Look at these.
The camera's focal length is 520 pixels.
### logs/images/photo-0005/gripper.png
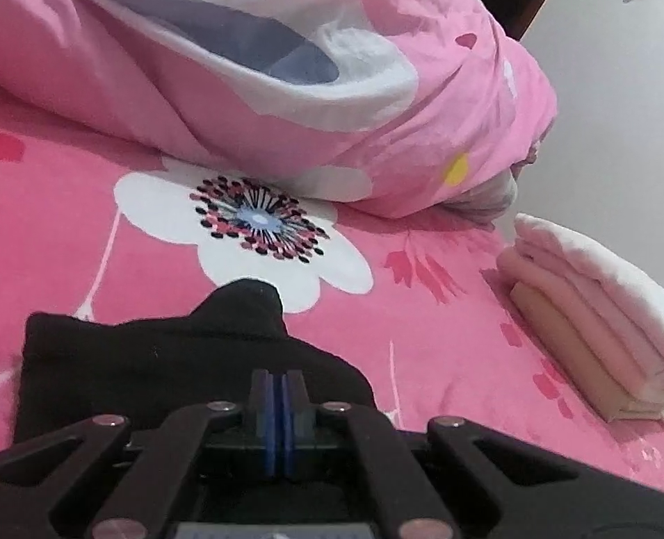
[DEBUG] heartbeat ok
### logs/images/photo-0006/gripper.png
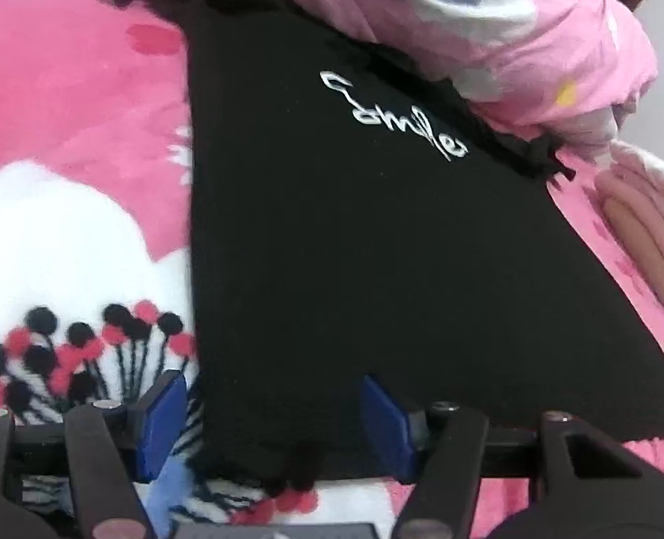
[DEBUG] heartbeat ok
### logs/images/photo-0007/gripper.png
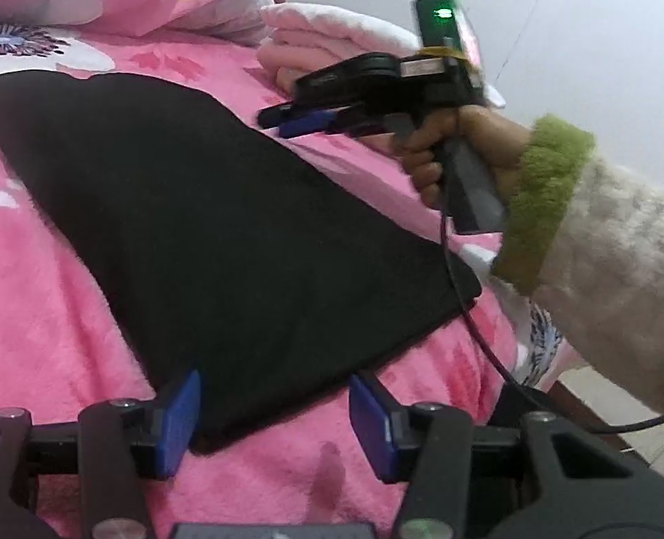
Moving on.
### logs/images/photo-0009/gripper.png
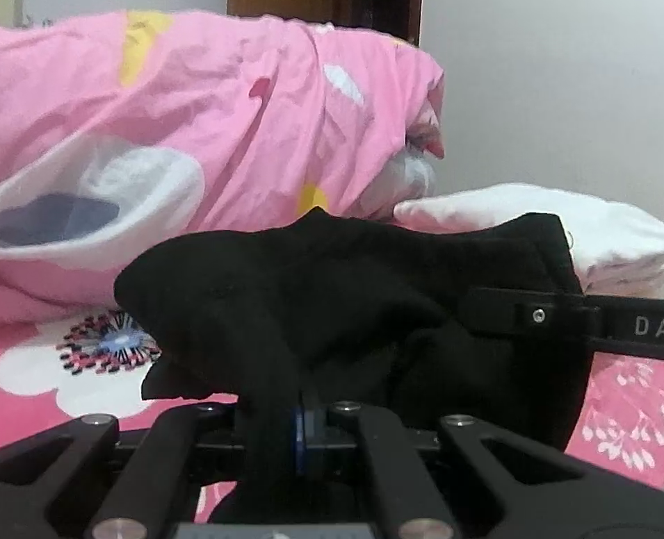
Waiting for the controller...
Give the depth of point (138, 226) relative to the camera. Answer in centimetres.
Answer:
48.1 centimetres
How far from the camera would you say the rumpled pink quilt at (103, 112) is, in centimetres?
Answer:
46.3 centimetres
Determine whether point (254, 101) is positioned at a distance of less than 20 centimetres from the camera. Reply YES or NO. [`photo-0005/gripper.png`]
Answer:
NO
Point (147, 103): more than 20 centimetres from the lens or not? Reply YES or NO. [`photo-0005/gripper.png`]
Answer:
YES
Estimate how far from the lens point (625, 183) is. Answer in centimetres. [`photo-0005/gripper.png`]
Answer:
150.2 centimetres
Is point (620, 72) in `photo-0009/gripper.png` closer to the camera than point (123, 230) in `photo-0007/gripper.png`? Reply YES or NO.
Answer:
NO
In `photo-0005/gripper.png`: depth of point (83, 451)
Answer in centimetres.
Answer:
7.7 centimetres
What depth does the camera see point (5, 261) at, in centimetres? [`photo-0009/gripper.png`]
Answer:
43.8 centimetres
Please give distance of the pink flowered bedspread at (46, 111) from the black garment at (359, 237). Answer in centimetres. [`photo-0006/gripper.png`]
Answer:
18.8 centimetres
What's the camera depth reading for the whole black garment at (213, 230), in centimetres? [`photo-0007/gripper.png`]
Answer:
22.6 centimetres
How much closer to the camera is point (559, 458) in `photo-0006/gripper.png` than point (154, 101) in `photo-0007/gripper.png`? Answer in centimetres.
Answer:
24.2 centimetres
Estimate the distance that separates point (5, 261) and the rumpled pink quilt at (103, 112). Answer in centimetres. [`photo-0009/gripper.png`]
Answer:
17.9 centimetres
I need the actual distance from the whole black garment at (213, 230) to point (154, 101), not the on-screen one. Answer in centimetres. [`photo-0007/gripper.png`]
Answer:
15.0 centimetres
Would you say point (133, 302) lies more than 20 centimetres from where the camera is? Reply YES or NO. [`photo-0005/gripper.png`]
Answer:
YES
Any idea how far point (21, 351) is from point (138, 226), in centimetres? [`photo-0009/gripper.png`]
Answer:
17.8 centimetres
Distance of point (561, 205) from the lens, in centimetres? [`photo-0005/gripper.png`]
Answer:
169.6 centimetres
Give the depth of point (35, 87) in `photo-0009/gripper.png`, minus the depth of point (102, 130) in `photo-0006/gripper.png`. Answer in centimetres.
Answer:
19.5 centimetres
